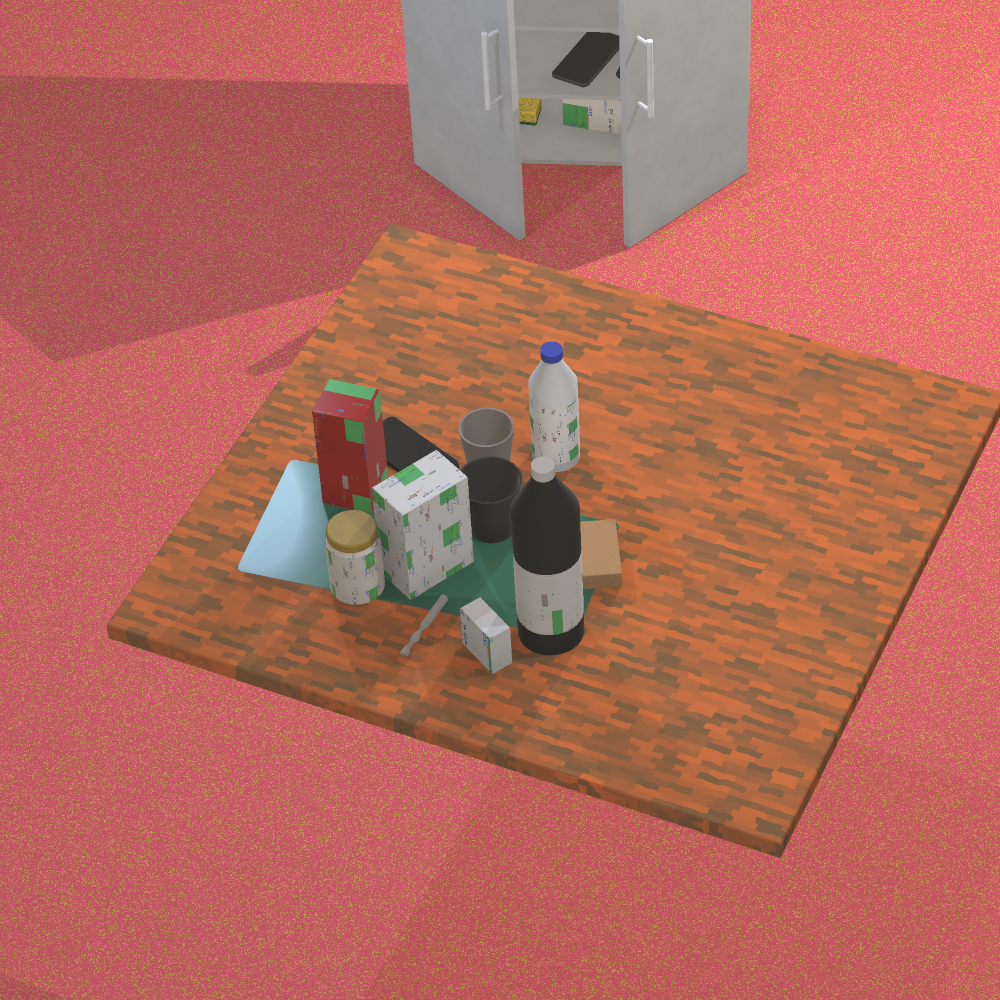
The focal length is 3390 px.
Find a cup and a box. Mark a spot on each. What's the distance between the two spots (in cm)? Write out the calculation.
Cup: pixel (486, 434), depth ≈ 464.7 cm
Box: pixel (424, 524), depth ≈ 442.8 cm
Offset in the image plane ≈ 14.6 cm
Depth offset = 464.7 − 442.8 = 21.9 cm
Straight-line distance = √(offset in the image plane² + depth offset²) = √(14.6² + 21.9²) = 26.3 cm
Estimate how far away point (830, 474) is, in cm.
463.3
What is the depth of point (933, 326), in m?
5.88
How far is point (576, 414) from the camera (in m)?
4.61
